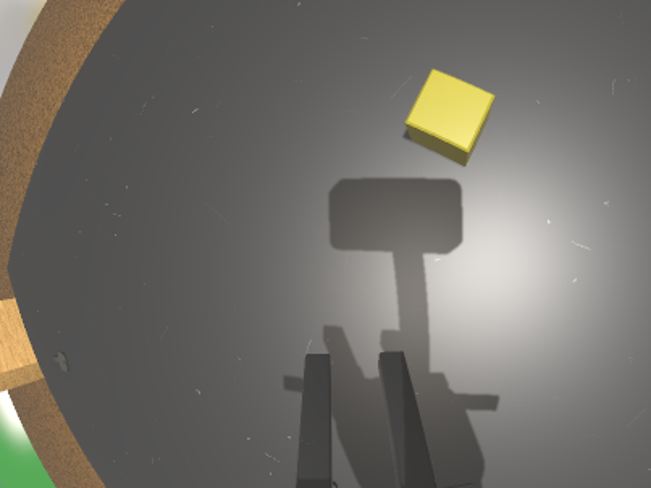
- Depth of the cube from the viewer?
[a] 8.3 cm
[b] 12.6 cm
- b
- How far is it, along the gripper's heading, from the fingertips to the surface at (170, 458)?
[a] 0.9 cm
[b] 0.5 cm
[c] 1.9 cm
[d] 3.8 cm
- d
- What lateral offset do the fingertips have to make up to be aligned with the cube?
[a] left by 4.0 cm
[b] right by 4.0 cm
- b
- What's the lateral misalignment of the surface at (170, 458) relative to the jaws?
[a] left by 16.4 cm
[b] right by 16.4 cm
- a
